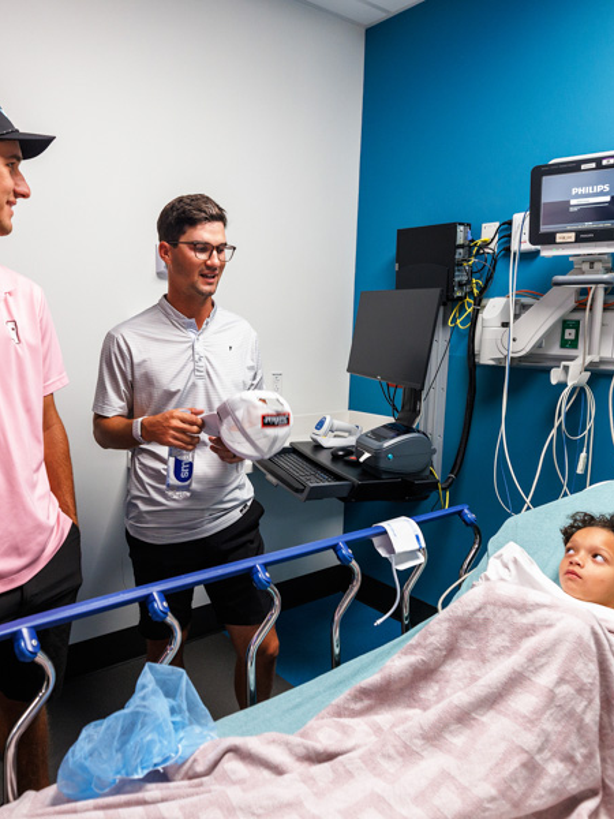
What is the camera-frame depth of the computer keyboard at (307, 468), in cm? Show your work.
Edges: (269, 458), (345, 481)
Physical size across the view ≈ 30.2 cm
Apparent size = √((345 - 269)² + (481 - 458)²) = 79 px
Focal length ≈ 630 px
Depth = focal length · physical size / apparent size = 630 · 30.2 / 79 = 240.8 cm
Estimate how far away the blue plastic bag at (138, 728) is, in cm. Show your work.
Edges: (58, 790), (195, 689)
Physical size across the view ≈ 28.3 cm
Apparent size = √((195 - 58)² + (790 - 689)²) = 170 px
Depth = focal length · physical size / apparent size = 630 · 28.3 / 170 = 104.9 cm
